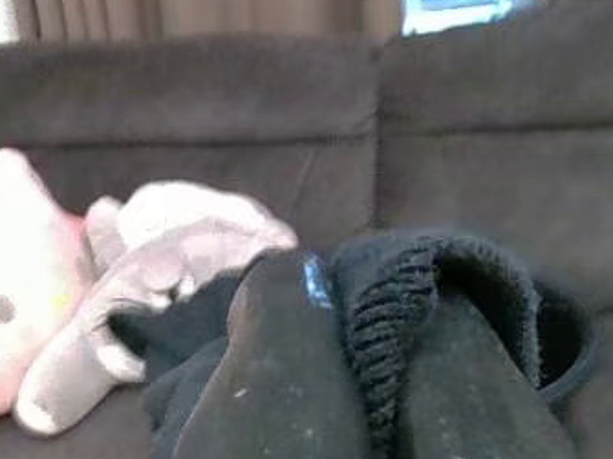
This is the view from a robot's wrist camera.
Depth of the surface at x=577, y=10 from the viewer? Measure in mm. roughly 1145 mm
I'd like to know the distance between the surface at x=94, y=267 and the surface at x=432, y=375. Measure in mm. roughly 1027 mm
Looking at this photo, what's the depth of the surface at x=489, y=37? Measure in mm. roughly 1175 mm
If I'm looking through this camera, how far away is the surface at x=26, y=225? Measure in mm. roughly 989 mm
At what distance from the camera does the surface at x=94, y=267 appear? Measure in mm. roughly 1040 mm
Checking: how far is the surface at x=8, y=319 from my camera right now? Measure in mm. roughly 893 mm
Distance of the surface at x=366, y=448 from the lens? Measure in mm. roughly 58 mm
